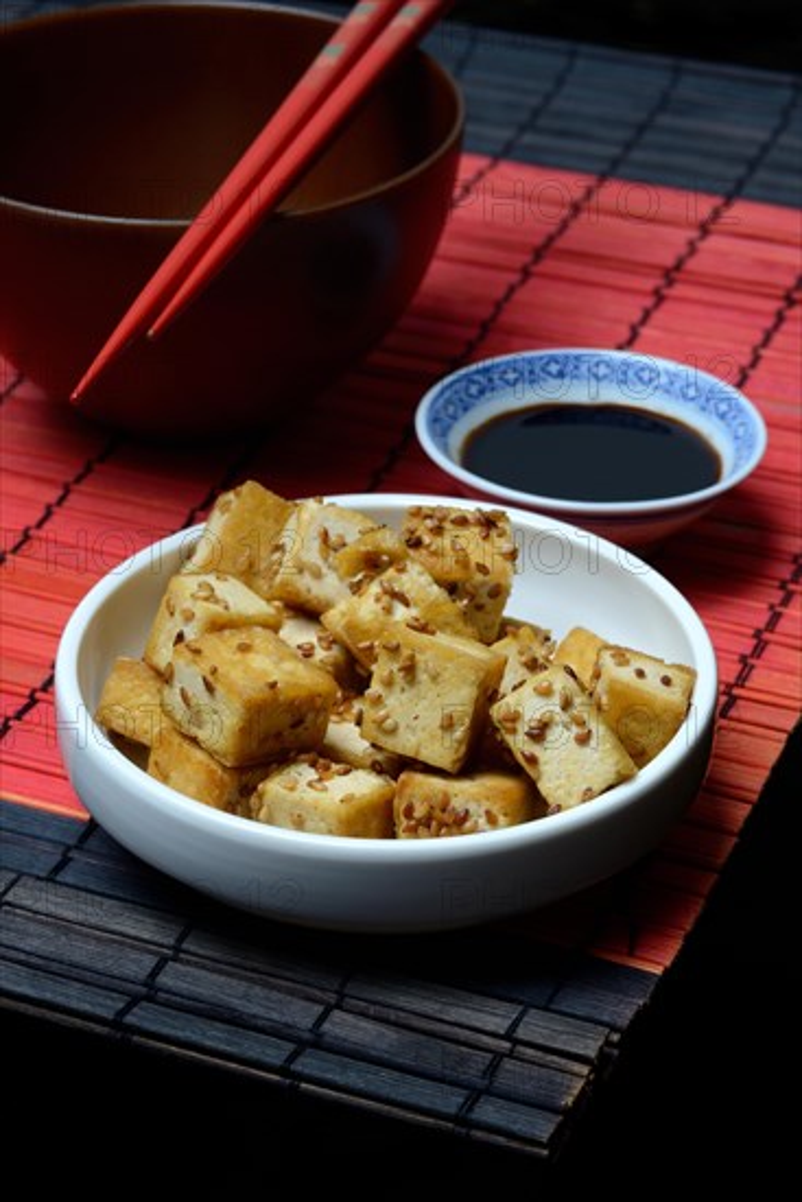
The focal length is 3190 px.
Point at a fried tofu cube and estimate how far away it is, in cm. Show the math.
Location: (248, 696)
Opposite edges: (167, 678), (328, 713)
Size in the image = √((328 - 167)² + (713 - 678)²) = 165 px
Physical size ≈ 3.5 cm
Depth = focal length · physical size / size in the image = 3190 · 3.5 / 165 = 67.7 cm
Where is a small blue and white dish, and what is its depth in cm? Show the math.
Location: (595, 440)
Opposite edges: (416, 422), (761, 453)
Size in the image = √((761 - 416)² + (453 - 422)²) = 346 px
Physical size ≈ 8.9 cm
Depth = focal length · physical size / size in the image = 3190 · 8.9 / 346 = 82.1 cm
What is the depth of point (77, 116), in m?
0.883
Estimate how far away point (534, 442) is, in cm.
81.9
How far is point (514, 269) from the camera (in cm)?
92.6
